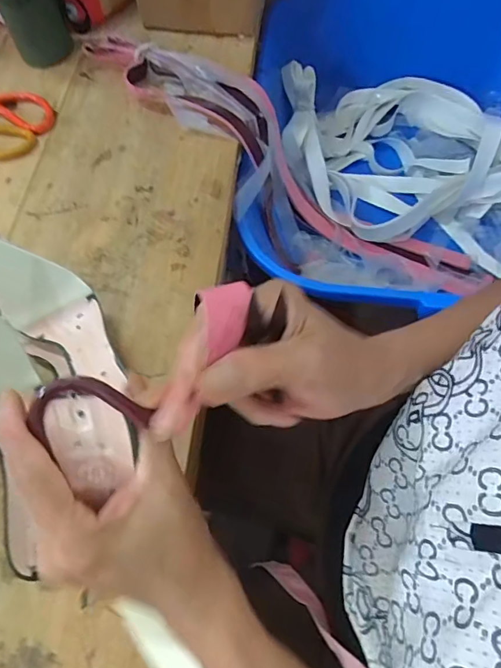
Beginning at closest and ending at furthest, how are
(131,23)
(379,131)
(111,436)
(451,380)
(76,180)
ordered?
(111,436) < (451,380) < (76,180) < (131,23) < (379,131)

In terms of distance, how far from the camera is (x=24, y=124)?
0.54 m

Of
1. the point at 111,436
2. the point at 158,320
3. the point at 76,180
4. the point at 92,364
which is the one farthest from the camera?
the point at 76,180

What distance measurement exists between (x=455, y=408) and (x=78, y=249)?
393 mm

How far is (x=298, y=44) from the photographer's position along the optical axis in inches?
34.22

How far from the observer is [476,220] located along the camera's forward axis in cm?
72.2

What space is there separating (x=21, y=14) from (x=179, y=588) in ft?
2.15

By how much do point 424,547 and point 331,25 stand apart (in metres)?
0.89

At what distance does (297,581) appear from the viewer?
1.609 ft

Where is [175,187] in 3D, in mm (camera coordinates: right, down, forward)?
(-87, -169, 508)

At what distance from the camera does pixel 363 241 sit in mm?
701

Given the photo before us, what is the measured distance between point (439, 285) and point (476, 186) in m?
0.18

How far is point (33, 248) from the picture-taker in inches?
18.89

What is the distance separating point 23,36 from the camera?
557mm

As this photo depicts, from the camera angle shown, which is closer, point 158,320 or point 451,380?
point 451,380

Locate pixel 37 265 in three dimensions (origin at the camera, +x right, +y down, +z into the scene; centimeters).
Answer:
(-19.0, -6.1, 38.9)

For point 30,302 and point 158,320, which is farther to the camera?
point 158,320

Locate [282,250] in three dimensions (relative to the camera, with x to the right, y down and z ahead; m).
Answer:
(0.044, -0.122, 0.653)

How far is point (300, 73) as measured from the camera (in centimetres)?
71.4

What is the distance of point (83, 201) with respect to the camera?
50.3 centimetres

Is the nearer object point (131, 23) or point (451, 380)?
point (451, 380)

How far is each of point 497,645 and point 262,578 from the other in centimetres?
32.9

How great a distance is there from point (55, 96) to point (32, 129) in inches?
2.91
